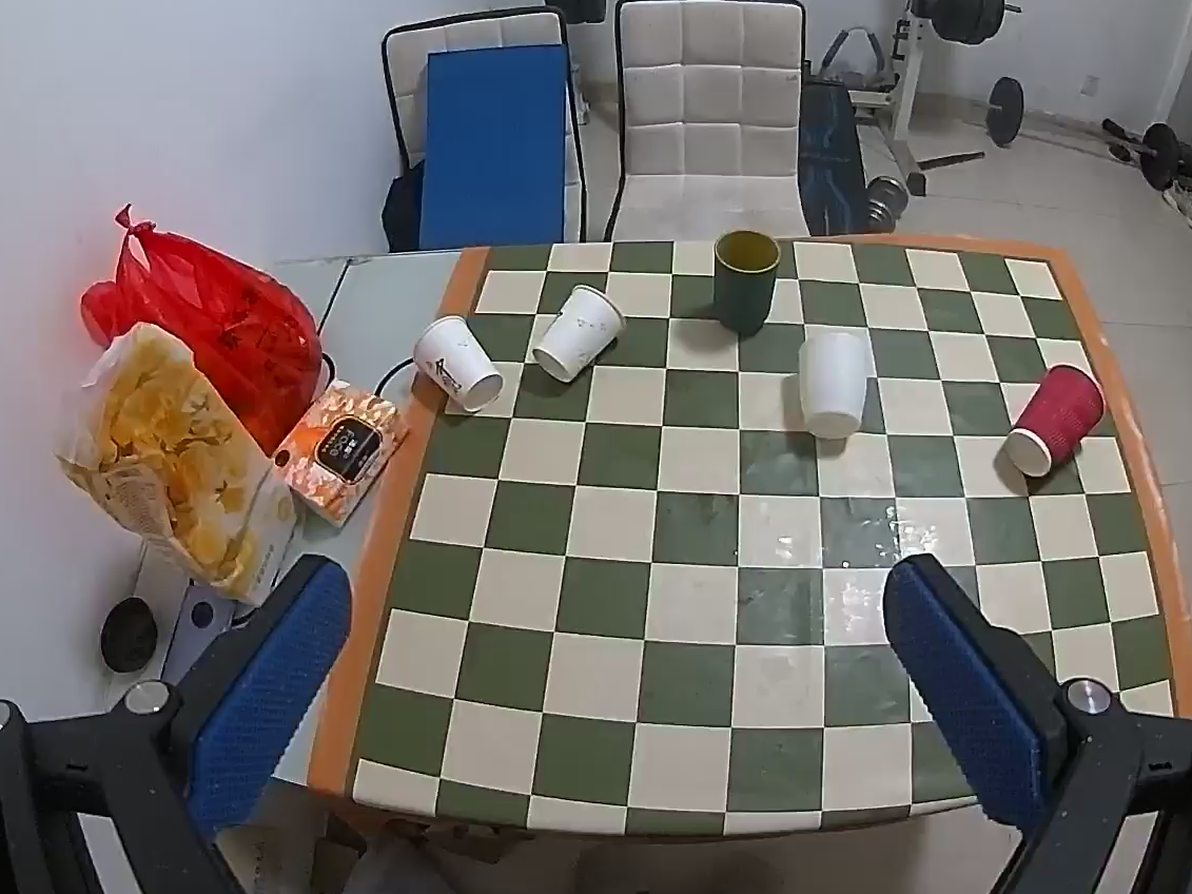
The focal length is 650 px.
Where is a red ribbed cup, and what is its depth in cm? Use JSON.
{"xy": [1053, 421], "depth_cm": 55.6}
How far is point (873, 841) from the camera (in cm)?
87.6
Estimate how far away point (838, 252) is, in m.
0.817
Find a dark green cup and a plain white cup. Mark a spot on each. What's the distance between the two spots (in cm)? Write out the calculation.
Dark green cup: pixel (747, 284), depth ≈ 67.4 cm
Plain white cup: pixel (832, 384), depth ≈ 61.3 cm
Offset in the image plane ≈ 12.8 cm
Depth offset = 67.4 − 61.3 = 6.1 cm
Total distance = √(offset in the image plane² + depth offset²) = √(12.8² + 6.1²) = 14.2 cm
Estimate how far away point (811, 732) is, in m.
0.464
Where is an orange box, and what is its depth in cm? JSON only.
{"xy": [344, 450], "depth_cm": 61.0}
